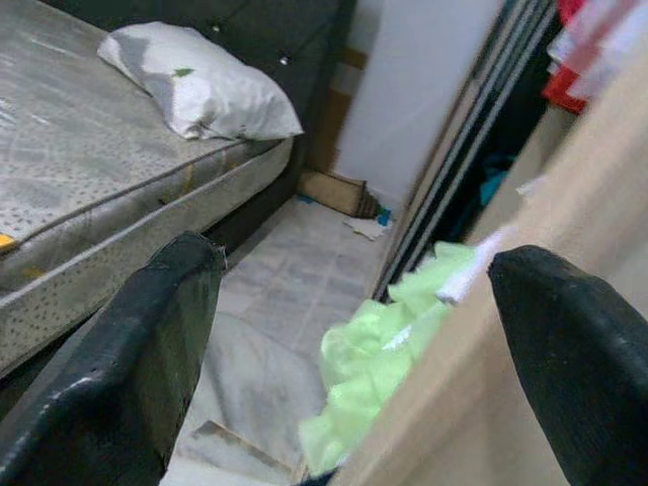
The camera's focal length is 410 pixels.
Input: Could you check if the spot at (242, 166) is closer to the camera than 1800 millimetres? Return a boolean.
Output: True
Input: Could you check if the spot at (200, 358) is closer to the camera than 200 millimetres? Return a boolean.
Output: True
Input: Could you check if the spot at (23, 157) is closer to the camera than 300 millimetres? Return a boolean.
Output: False
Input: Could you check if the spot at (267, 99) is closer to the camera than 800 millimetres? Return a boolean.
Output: False
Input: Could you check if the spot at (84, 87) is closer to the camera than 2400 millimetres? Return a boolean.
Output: True
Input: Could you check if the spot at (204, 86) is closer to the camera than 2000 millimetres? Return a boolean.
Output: True
